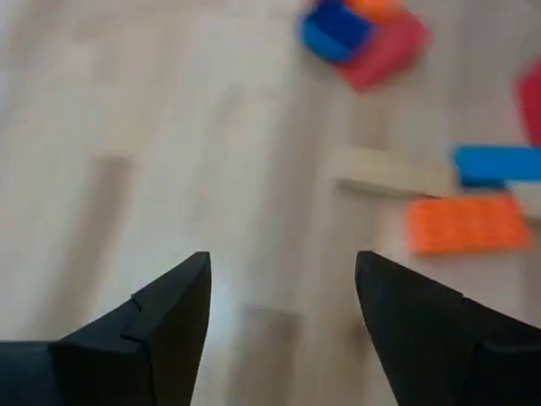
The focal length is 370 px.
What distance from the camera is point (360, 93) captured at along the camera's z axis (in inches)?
10.96

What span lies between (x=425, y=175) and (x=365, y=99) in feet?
0.25

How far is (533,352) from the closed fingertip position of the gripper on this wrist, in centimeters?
6.8

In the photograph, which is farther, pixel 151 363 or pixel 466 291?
pixel 466 291

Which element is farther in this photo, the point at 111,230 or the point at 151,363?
the point at 111,230

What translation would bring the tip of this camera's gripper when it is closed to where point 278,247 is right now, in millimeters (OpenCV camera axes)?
(2, 9, 129)

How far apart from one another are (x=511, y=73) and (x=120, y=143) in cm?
29.8

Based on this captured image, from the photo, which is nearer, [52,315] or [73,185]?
[52,315]

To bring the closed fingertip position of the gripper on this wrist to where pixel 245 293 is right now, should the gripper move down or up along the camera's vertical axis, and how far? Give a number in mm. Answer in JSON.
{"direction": "down", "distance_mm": 37}

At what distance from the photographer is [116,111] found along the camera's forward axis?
0.893ft

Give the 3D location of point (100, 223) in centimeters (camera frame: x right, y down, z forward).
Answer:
(-11.7, 1.4, 24.3)

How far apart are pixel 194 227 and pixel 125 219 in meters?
0.05

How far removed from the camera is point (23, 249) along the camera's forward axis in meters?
0.24

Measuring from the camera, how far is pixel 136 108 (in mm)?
273

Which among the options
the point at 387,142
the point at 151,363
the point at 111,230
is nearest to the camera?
the point at 151,363

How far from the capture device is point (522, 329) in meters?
0.06

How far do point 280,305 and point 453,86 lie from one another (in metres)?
0.21

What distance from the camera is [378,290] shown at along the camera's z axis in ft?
0.30

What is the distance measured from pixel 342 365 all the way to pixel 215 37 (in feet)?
0.85

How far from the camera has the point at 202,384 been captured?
0.695ft

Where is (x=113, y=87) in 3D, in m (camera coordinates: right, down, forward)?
(-0.124, -0.091, 0.279)

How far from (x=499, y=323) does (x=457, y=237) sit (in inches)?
6.68

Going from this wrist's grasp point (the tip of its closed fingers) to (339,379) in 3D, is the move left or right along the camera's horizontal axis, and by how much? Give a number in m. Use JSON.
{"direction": "right", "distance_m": 0.037}

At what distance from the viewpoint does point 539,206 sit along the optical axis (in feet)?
0.77

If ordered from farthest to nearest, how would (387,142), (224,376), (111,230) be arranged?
(387,142) → (111,230) → (224,376)

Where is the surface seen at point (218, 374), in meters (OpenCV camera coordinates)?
(-0.031, 0.102, 0.214)

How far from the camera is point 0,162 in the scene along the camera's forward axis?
25.8 cm
